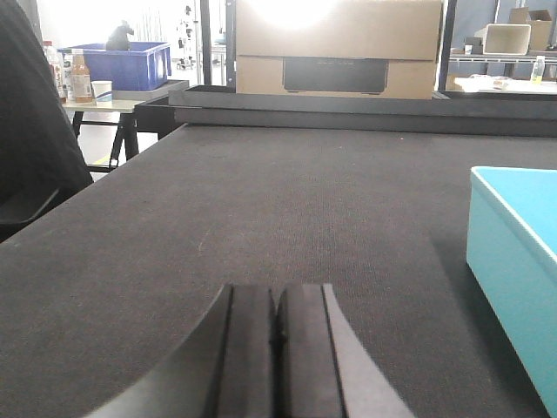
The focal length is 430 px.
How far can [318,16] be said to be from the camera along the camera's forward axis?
37.91 inches

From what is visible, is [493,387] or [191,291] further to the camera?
[191,291]

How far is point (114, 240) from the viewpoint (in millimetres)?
489

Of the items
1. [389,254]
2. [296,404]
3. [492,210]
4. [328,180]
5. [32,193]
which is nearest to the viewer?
[296,404]

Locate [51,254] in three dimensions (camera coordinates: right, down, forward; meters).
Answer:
(-0.229, 0.068, 0.460)

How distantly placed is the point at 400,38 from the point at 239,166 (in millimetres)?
502

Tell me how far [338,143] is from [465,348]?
0.609 metres

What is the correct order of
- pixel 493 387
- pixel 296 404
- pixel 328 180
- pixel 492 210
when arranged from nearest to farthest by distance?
pixel 296 404
pixel 493 387
pixel 492 210
pixel 328 180

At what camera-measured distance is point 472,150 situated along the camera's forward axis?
2.802ft

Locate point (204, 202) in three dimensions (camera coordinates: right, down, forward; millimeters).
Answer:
(-87, 16, 597)

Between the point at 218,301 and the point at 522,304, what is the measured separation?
293 millimetres

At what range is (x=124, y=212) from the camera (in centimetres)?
56.3

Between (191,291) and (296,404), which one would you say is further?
(191,291)

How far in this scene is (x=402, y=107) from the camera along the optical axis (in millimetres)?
977

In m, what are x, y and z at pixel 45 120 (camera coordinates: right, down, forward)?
(-0.453, -0.144, 0.884)

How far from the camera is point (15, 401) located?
0.919ft

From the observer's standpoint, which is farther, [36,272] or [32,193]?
[32,193]

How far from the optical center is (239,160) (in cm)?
78.2

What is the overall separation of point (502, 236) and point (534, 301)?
68 millimetres

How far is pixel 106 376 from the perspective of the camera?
0.988 feet

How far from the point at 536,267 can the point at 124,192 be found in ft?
1.716

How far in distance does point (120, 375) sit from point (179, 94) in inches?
32.66

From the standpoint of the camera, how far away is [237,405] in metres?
0.071
